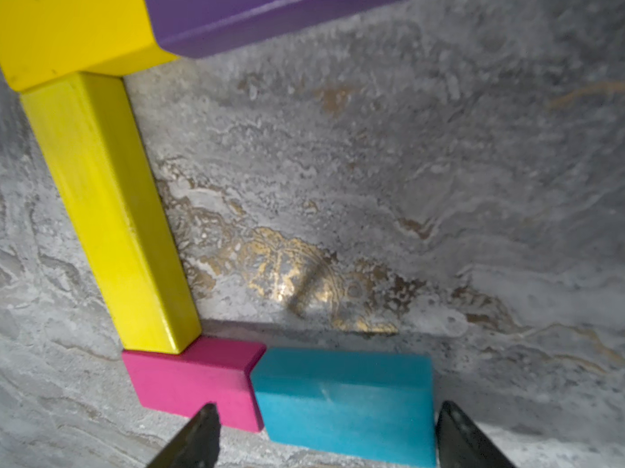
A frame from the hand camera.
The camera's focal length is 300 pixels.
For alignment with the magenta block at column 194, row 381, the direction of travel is left.
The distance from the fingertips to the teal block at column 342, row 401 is 7mm.
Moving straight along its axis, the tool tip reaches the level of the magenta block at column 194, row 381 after 19mm.
